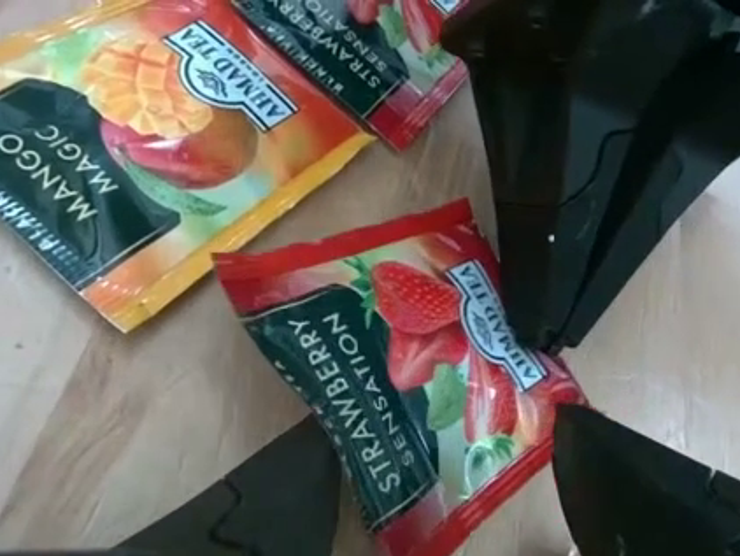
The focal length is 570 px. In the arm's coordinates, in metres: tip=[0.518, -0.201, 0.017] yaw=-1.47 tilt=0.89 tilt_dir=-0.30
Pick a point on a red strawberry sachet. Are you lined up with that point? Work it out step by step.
Red strawberry sachet: pixel (421, 376)
Spot straight below the gripper: (443, 420)
Offset right in the picture ≈ -0.005 m
Offset up in the picture ≈ 0.008 m
Picture right, in the arm's axes = (cos(yaw), sin(yaw)) = (cos(-1.47), sin(-1.47)) = (0.101, -0.995)
Picture up, in the arm's axes = (-sin(yaw), cos(yaw)) = (0.995, 0.101)
Move = offset right × picture right + offset up × picture up = -0.005 × (0.101, -0.995) + 0.008 × (0.995, 0.101) = (0.007, 0.006) m
Goal = tip + move = (0.518, -0.201) + (0.007, 0.006) = (0.525, -0.195) m
Length of the move = √(0.007² + 0.006²) = 0.009 m
Lined up (within 0.02 m)? 0.009 < 0.02, so yes
